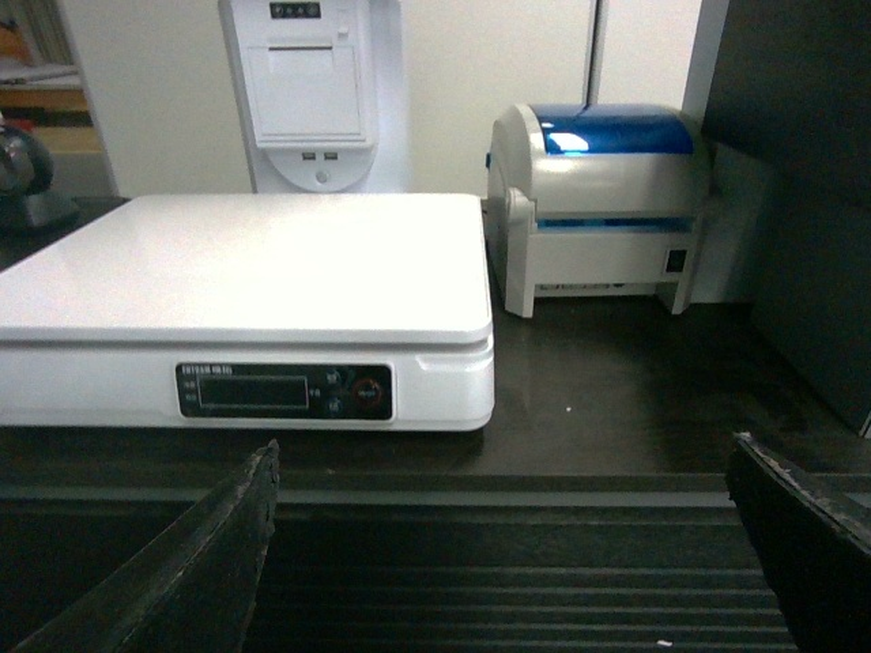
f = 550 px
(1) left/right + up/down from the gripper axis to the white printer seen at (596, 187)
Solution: right by 10.9 centimeters, then down by 4.9 centimeters
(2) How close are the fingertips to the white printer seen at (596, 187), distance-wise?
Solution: roughly 39.9 centimeters
